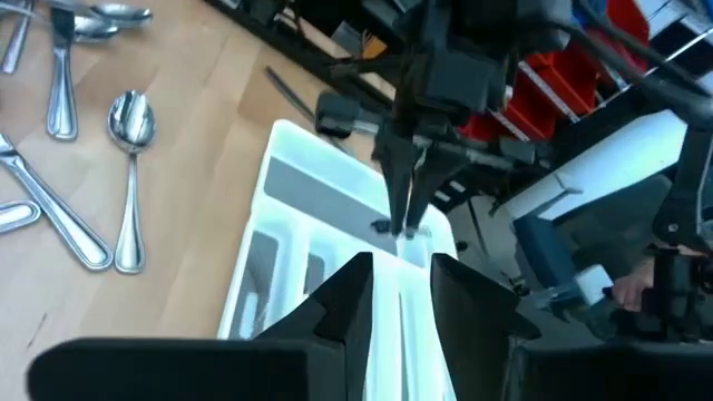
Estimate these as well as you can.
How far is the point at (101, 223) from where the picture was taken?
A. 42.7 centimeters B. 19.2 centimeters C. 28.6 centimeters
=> C.
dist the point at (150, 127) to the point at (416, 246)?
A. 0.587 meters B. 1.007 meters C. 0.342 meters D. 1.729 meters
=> C.
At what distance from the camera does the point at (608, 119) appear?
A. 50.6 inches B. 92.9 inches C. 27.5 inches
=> B.
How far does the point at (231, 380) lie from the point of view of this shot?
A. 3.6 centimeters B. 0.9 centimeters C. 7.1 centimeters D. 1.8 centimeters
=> A.
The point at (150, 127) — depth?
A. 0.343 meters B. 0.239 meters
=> A.
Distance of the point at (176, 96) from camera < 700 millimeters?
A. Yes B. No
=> A.
